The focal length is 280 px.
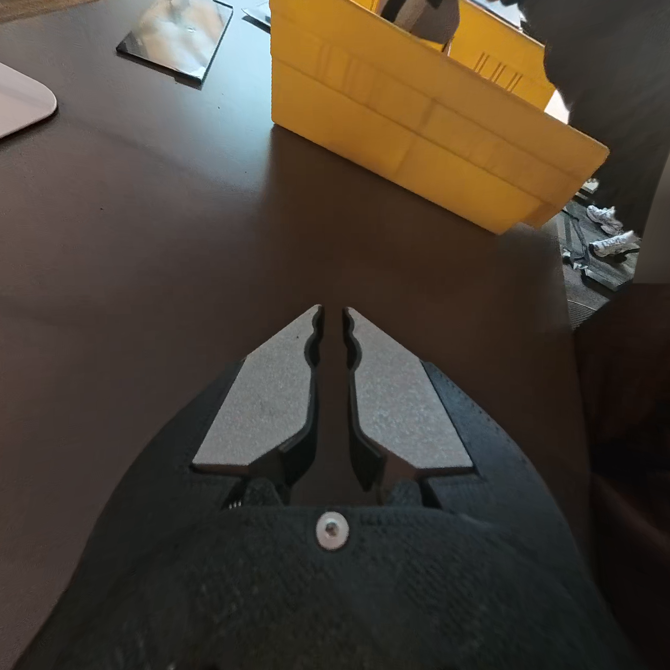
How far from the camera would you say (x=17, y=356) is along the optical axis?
0.437 feet

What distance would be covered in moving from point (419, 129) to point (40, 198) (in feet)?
0.908

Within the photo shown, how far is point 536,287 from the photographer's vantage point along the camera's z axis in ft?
0.937

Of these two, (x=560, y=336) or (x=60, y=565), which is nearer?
(x=60, y=565)

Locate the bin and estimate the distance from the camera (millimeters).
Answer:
[417,119], 235 millimeters

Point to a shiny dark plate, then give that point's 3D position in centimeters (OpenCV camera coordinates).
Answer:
(177, 39), at (-16.3, -30.6, 29.2)

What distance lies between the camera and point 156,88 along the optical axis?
251 millimetres

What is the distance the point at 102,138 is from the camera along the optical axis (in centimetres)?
20.7

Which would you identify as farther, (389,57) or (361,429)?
(389,57)

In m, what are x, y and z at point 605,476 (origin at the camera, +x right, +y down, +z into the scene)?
(0.193, 0.101, 0.201)

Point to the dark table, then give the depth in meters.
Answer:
(163, 224), 0.190 meters

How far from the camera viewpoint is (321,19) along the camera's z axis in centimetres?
20.0

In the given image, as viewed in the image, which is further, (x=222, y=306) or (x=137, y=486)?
(x=222, y=306)

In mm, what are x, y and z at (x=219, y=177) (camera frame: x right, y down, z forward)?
(-92, -126, 225)

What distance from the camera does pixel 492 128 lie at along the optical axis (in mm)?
223

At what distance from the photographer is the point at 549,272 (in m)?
0.306

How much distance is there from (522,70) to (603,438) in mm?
407

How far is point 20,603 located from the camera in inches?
3.97

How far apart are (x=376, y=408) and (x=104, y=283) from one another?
172 millimetres

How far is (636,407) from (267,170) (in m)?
0.339
